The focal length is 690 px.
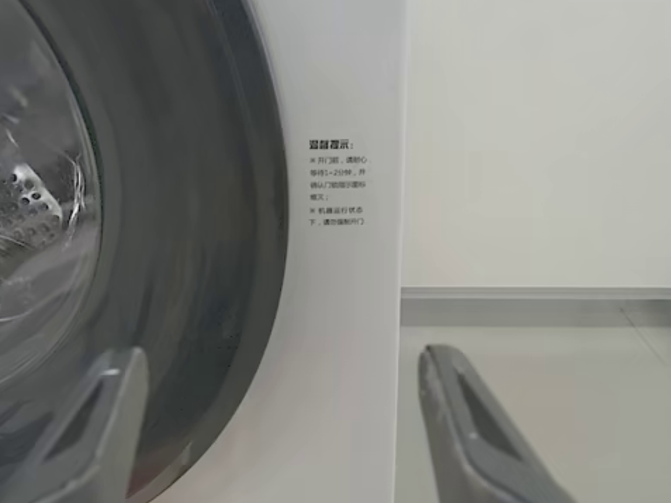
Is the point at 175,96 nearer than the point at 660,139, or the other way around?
the point at 175,96

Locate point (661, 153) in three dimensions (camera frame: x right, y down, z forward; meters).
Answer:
(0.440, -0.130, 0.961)

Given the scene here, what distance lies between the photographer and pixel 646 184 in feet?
3.210

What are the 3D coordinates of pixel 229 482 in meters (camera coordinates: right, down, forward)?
(-0.068, 0.150, 0.437)

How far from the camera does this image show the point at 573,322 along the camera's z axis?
3.672 feet

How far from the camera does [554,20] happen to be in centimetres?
88.2

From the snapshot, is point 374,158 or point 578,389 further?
point 578,389

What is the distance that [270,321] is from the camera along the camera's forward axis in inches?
13.82

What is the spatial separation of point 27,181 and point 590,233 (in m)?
0.815

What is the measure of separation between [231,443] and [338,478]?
0.075 m

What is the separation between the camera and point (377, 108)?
33.9 cm

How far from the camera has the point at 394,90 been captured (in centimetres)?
33.6

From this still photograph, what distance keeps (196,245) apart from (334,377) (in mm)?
121

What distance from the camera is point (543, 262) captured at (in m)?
1.030

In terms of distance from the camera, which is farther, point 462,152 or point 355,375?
point 462,152

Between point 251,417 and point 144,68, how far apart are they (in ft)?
0.699

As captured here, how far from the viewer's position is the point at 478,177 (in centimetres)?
96.9

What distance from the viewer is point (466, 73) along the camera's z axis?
2.981 ft

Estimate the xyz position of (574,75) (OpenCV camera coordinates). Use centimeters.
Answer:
(30.5, -22.4, 91.2)

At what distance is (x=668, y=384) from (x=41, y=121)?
0.889m

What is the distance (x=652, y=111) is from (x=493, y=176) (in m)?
0.216
